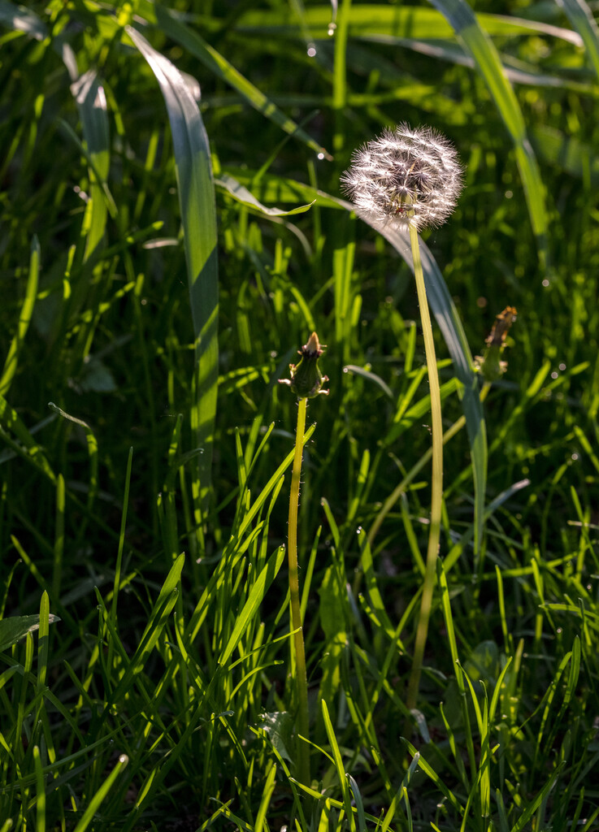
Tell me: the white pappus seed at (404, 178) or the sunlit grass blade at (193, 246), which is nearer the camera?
white pappus seed
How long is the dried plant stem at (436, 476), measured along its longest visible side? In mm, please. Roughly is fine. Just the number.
173
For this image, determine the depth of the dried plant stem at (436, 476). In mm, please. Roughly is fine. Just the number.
434
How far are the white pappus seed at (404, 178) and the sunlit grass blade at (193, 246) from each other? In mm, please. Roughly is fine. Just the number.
114
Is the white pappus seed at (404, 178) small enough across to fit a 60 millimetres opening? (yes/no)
Yes.
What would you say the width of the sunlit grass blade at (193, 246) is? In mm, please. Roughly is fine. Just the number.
12
